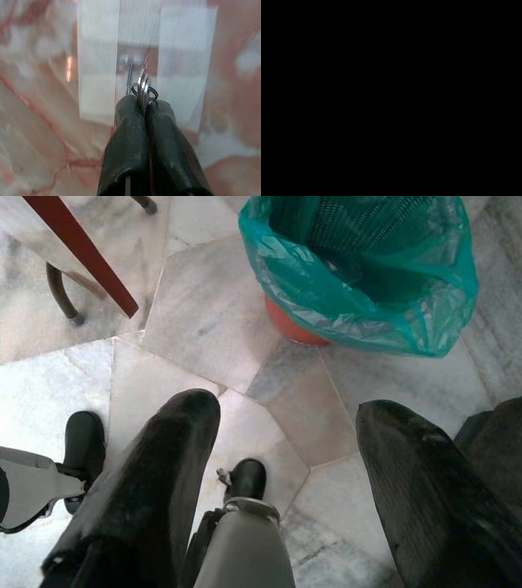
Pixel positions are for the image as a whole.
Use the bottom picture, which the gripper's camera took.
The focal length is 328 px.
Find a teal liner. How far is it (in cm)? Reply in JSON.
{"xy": [359, 270], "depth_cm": 61.0}
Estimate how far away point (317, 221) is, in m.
0.545
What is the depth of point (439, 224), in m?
0.418
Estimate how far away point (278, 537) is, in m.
0.286
